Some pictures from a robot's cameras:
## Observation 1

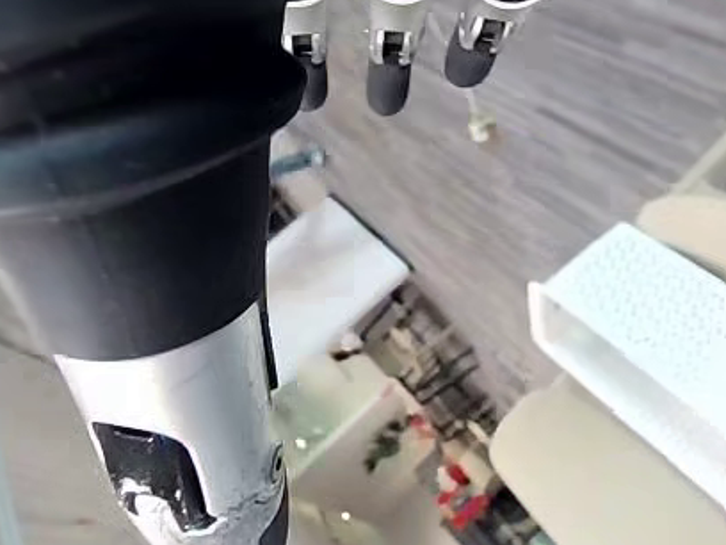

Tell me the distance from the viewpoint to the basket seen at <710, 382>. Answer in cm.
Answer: around 60.4 cm
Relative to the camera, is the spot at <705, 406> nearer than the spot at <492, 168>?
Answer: yes
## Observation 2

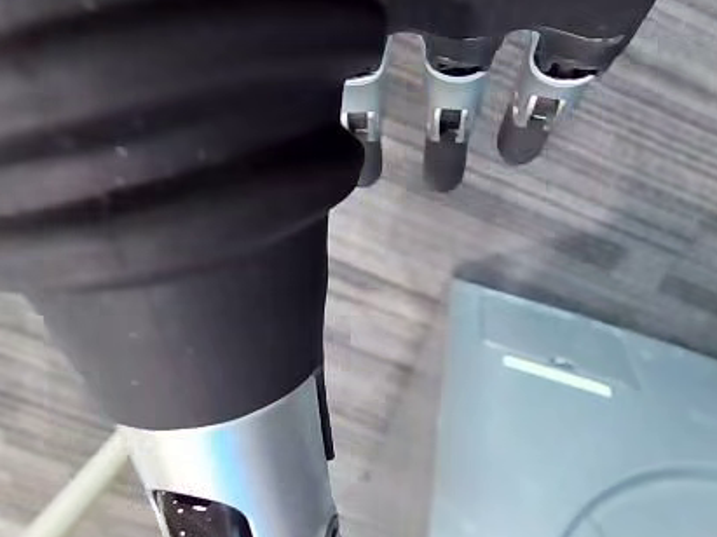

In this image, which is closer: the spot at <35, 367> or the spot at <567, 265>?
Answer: the spot at <567, 265>
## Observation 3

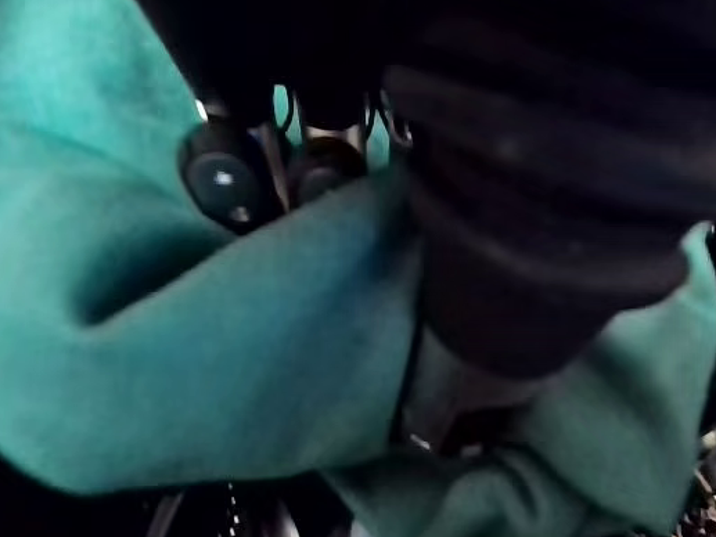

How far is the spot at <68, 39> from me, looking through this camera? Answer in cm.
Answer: around 11.9 cm
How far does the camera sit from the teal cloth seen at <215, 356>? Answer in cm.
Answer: around 6.3 cm
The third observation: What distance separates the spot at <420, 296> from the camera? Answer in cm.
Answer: around 6.7 cm
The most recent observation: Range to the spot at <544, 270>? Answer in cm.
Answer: around 4.9 cm
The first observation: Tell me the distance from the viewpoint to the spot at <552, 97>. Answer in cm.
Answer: around 132.7 cm
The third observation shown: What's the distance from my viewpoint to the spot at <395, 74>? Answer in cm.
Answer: around 5.1 cm
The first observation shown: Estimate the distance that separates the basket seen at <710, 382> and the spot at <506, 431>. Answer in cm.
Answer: around 37.6 cm
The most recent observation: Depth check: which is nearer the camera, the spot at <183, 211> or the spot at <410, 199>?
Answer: the spot at <410, 199>
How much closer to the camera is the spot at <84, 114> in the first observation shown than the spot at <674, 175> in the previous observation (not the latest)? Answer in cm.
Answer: 44.2 cm
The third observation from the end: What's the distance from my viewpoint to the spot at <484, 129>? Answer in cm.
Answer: around 166.5 cm
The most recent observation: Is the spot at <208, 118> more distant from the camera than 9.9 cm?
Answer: no
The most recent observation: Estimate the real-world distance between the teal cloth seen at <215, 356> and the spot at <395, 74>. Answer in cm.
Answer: around 4.6 cm
